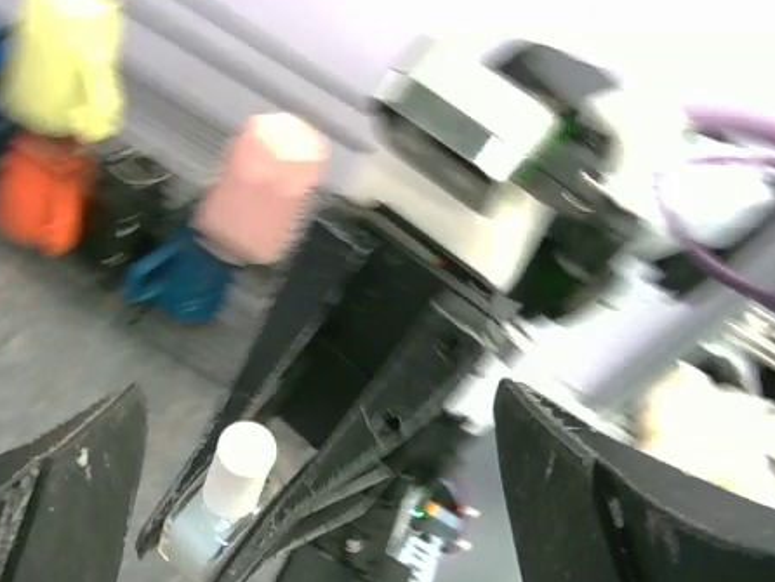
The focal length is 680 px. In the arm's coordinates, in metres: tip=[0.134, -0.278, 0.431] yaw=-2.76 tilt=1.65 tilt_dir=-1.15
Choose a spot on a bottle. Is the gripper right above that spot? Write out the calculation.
Bottle: at (200, 527)
Going straight down, the gripper lands at: (250, 497)
Offset right in the image ≈ -0.007 m
Offset up in the image ≈ 0.002 m
Image right, in the arm's axes = (cos(yaw), sin(yaw)) = (cos(-2.76), sin(-2.76)) = (-0.928, -0.372)
Image up, in the arm's axes = (-sin(yaw), cos(yaw)) = (0.372, -0.928)
Move = offset right × image right + offset up × image up = -0.007 × (-0.928, -0.372) + 0.002 × (0.372, -0.928) = (0.007, 0.001) m
New position = tip + move = (0.134, -0.278) + (0.007, 0.001) = (0.141, -0.277) m
Length of the move = √(0.007² + 0.001²) = 0.007 m
Lined up (within 0.02 m)? 0.007 < 0.02, so yes
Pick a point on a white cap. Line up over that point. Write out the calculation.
White cap: at (242, 462)
Going straight down, the gripper lands at: (250, 497)
Offset right in the image ≈ -0.006 m
Offset up in the image ≈ 0.003 m
Image right, in the arm's axes = (cos(yaw), sin(yaw)) = (cos(-2.76), sin(-2.76)) = (-0.928, -0.372)
Image up, in the arm's axes = (-sin(yaw), cos(yaw)) = (0.372, -0.928)
Move = offset right × image right + offset up × image up = -0.006 × (-0.928, -0.372) + 0.003 × (0.372, -0.928) = (0.007, -0.001) m
New position = tip + move = (0.134, -0.278) + (0.007, -0.001) = (0.141, -0.279) m
Length of the move = √(0.007² + (-0.001)²) = 0.007 m
Lined up already (within 0.02 m)? 0.007 < 0.02, so yes
